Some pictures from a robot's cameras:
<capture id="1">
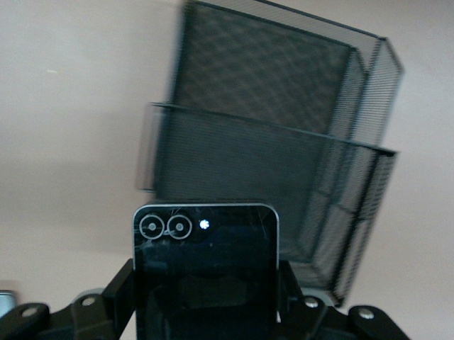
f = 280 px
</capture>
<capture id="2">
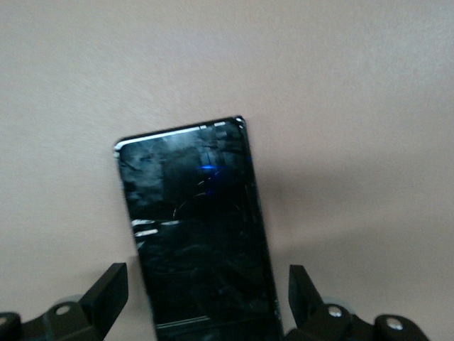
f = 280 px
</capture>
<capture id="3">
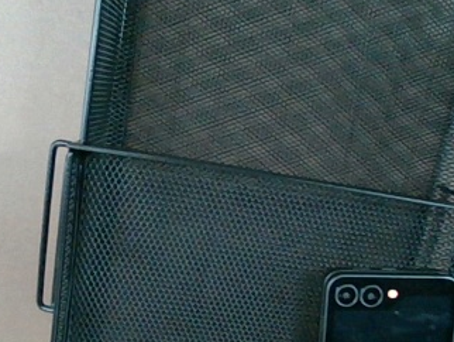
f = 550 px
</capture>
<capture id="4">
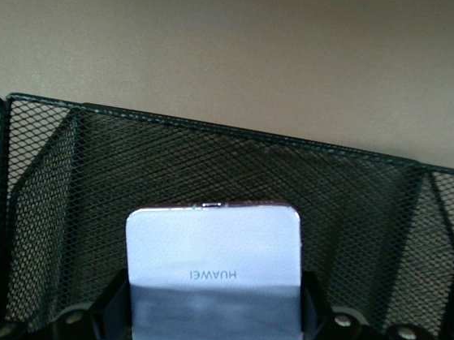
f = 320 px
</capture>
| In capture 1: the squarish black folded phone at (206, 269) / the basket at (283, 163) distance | 0.285 metres |
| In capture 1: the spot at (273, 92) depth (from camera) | 0.404 metres |
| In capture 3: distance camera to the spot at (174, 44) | 0.395 metres |
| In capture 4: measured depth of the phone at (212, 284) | 0.136 metres |
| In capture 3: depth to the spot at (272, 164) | 0.410 metres |
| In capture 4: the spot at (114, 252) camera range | 0.228 metres |
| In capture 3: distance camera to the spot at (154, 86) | 0.398 metres |
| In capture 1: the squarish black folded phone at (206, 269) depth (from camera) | 0.141 metres |
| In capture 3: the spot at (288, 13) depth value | 0.397 metres |
